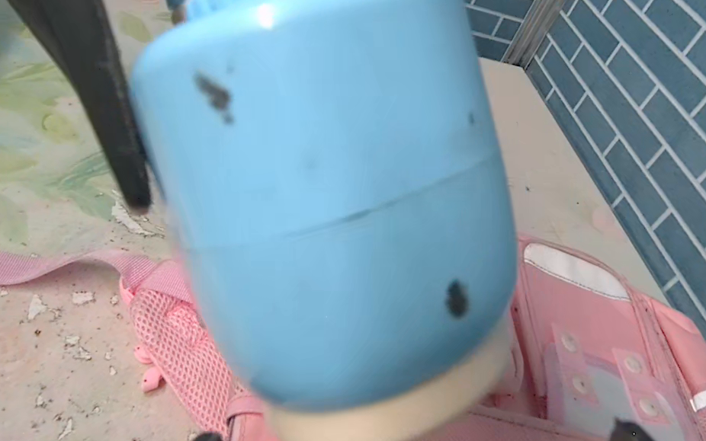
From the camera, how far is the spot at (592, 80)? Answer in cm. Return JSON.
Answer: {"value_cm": 70.9}
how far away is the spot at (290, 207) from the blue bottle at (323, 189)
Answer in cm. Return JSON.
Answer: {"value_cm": 0.5}
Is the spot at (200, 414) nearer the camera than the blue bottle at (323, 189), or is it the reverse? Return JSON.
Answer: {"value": "blue bottle at (323, 189)"}
